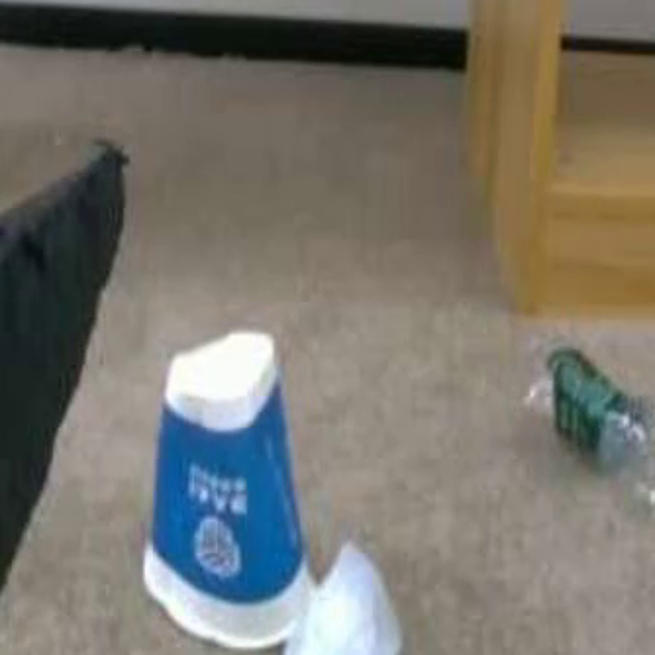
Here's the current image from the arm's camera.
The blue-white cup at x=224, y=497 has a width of 81mm.
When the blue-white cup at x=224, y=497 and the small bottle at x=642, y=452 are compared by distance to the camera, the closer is the blue-white cup.
